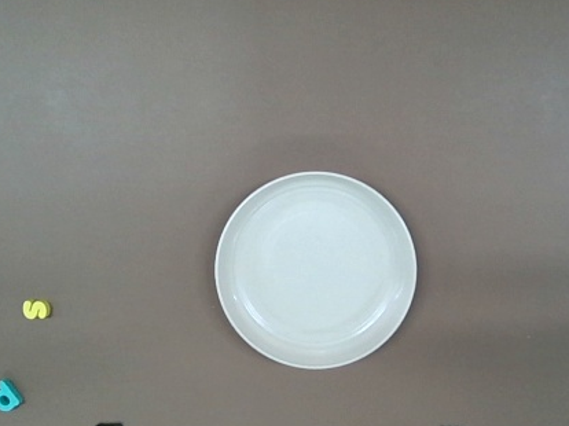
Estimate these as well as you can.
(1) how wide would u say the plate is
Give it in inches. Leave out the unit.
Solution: 7.8
